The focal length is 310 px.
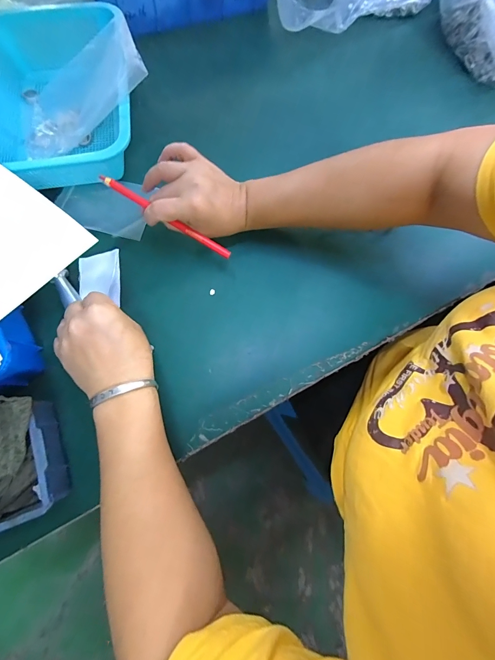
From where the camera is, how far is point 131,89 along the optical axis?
12.64 inches

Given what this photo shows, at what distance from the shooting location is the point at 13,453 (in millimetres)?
265

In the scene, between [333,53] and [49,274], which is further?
[333,53]

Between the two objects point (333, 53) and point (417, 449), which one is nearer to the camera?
point (417, 449)

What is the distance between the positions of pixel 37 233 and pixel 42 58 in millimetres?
337

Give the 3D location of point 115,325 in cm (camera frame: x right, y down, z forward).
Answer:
(-11.6, -0.7, 26.0)

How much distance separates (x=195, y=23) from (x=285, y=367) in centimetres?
57.5

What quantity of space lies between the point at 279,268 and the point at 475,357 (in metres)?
0.212

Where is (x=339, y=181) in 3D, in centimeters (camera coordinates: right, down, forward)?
(8.8, -14.8, 29.2)

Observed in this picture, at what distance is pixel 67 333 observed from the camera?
25.2 cm

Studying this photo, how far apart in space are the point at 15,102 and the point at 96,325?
1.269ft

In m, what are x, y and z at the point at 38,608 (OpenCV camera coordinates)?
(-0.584, 0.753, 0.909)

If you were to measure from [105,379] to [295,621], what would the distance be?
984 millimetres

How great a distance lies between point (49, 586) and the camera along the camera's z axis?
3.009 feet

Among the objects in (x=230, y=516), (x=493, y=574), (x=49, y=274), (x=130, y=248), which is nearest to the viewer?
(x=493, y=574)

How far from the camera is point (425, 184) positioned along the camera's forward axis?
25.8cm

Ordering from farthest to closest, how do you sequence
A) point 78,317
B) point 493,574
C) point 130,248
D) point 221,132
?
point 221,132 → point 130,248 → point 78,317 → point 493,574

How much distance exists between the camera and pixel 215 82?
1.433 ft

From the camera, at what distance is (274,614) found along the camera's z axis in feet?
2.939

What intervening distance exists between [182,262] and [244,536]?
0.727 m

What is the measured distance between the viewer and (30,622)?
90.7 cm

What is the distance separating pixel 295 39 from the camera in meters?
0.423

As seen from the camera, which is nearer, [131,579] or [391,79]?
[131,579]
